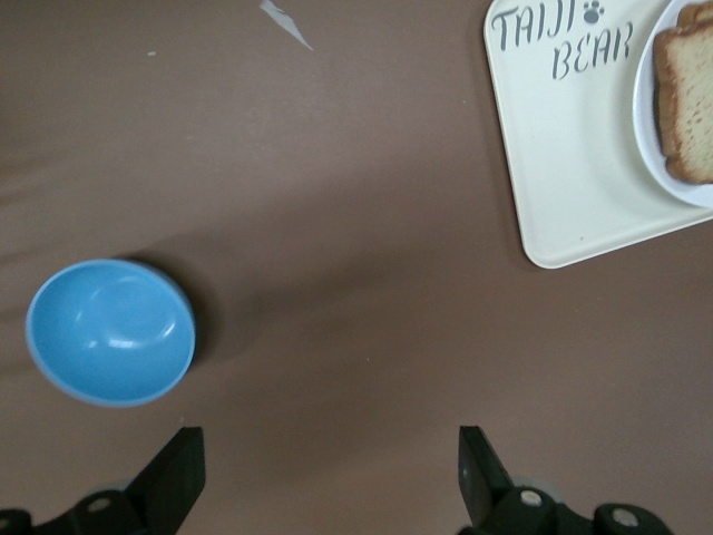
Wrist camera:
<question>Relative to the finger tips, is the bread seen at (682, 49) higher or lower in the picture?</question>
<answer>higher</answer>
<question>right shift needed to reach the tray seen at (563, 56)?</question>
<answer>yes</answer>
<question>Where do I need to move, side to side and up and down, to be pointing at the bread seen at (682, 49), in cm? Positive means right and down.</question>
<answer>[28.2, -23.2]</answer>
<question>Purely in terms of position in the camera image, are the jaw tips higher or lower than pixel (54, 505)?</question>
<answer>higher</answer>
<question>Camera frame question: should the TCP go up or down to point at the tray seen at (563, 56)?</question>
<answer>up</answer>
